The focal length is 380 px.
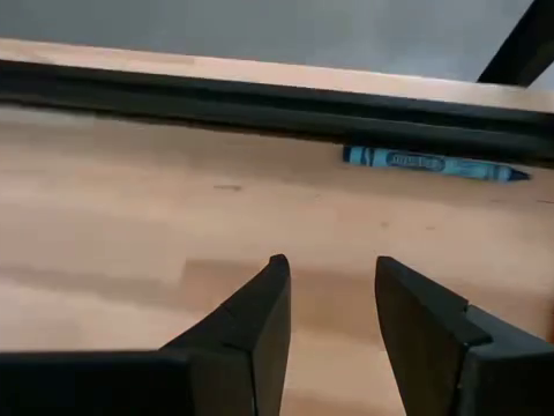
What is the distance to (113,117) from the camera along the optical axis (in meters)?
0.219

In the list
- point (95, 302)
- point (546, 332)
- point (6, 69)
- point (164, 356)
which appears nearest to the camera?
point (164, 356)

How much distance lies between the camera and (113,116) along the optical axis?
0.219 m

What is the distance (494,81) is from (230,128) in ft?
0.528

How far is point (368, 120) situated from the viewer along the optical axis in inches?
7.11

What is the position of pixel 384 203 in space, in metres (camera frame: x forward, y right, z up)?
(0.186, 0.055, 0.002)

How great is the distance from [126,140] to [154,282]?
0.081m

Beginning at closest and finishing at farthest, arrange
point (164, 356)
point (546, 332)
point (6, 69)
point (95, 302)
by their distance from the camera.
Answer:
point (164, 356)
point (546, 332)
point (95, 302)
point (6, 69)

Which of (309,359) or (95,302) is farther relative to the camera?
(95,302)

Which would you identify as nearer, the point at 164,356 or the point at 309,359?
the point at 164,356

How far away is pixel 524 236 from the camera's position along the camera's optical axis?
17.3cm

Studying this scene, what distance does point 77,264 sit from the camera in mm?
202

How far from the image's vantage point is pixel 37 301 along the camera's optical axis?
20.0 cm

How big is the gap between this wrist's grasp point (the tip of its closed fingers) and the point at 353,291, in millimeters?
77

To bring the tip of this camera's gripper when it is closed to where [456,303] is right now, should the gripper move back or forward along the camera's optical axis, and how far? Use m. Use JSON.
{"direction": "back", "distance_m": 0.036}

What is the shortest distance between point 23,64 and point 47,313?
13.6 centimetres

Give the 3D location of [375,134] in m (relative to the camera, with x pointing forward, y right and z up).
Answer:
(0.184, 0.050, 0.037)

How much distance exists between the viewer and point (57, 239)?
206 millimetres

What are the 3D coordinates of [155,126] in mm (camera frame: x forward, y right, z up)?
(214, -67, 46)

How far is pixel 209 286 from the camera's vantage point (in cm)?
19.0

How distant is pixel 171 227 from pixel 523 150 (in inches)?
7.09

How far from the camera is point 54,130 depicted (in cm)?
22.2

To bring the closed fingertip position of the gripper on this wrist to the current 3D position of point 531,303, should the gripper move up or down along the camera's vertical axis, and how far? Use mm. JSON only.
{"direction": "down", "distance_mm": 26}

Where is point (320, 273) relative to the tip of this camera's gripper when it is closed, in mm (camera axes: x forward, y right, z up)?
(75, 3, -14)

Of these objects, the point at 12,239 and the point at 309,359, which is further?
the point at 12,239

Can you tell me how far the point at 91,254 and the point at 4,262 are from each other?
49 millimetres

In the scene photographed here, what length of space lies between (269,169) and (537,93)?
140 millimetres
